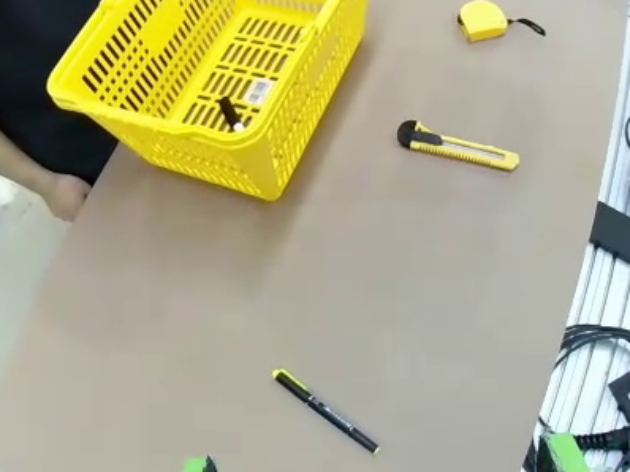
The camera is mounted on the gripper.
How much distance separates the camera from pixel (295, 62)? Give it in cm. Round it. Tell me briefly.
Along the camera's viewing axis, pixel (295, 62) is 49 cm out.
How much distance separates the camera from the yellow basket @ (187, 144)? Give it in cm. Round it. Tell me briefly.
Along the camera's viewing axis, the yellow basket @ (187, 144) is 52 cm out.
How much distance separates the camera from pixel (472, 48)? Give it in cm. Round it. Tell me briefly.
Along the camera's viewing axis, pixel (472, 48) is 71 cm out.
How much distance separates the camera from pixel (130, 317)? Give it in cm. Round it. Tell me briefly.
Along the camera's viewing axis, pixel (130, 317) is 63 cm out.
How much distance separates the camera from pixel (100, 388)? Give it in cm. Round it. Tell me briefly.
Along the camera's viewing axis, pixel (100, 388) is 60 cm out.
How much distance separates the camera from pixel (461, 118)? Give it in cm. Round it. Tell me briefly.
Along the camera's viewing axis, pixel (461, 118) is 67 cm out.
